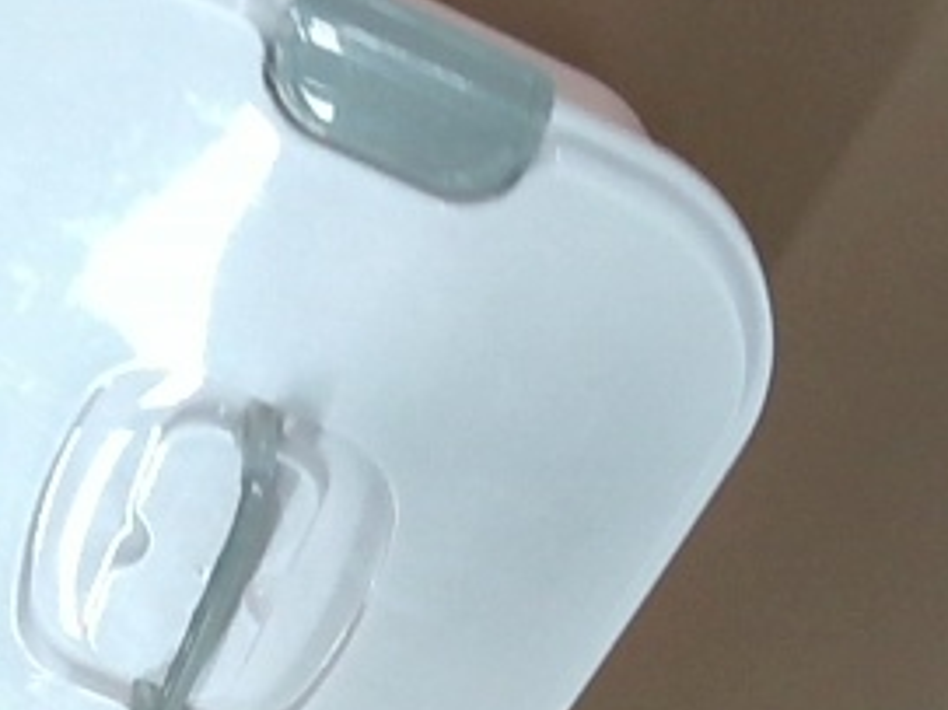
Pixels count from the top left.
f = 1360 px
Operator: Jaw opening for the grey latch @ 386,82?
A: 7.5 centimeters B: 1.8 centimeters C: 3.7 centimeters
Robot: C
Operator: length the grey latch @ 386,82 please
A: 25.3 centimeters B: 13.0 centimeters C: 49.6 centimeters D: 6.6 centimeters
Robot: D
